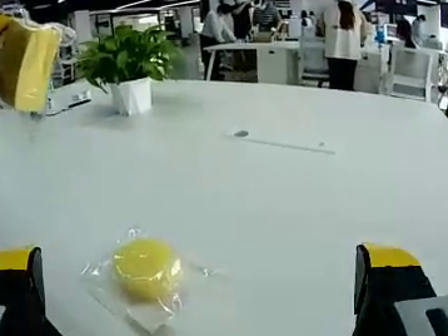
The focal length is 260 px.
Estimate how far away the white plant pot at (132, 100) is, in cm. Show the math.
True size ≈ 13.8 cm
Edge pixels: (113, 101), (150, 94)
Size in the image = √((150 - 113)² + (101 - 94)²) = 38 px
Depth = focal length × true size / size in the image = 260 × 13.8 / 38 = 94.4 cm
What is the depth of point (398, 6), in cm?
214.8
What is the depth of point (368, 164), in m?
0.475
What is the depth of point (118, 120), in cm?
89.2
